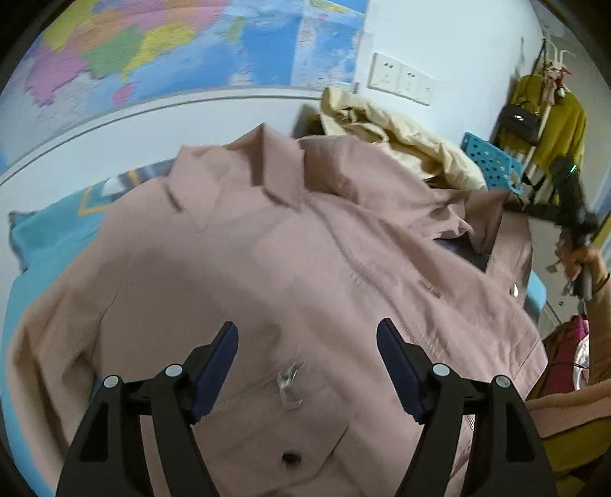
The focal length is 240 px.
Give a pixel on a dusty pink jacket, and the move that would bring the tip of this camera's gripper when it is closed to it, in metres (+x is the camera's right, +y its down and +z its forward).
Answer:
[290, 267], offset (-0.016, -0.026, 0.100)

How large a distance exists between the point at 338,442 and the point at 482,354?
0.538 ft

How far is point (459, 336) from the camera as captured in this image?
0.616ft

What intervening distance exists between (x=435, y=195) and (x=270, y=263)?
0.279m

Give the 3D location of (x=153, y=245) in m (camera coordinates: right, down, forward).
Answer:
(-0.157, -0.013, 0.203)

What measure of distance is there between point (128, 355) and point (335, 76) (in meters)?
0.505

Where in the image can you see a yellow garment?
[553,122]

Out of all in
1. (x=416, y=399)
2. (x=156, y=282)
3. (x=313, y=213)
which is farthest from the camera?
(x=313, y=213)

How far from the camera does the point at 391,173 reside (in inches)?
12.06

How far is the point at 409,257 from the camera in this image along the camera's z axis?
0.871 ft

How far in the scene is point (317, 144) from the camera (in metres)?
0.297

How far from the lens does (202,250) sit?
22.8cm

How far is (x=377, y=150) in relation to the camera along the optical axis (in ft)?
0.971

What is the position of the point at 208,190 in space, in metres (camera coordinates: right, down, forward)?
(-0.126, -0.087, 0.272)

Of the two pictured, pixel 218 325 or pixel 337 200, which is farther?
pixel 337 200

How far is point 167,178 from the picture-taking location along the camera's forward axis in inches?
10.20

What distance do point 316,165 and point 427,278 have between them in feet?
0.674

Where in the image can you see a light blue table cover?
(42, 252)

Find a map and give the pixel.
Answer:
[172,49]

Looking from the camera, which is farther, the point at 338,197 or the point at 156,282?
the point at 338,197

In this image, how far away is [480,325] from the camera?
204mm
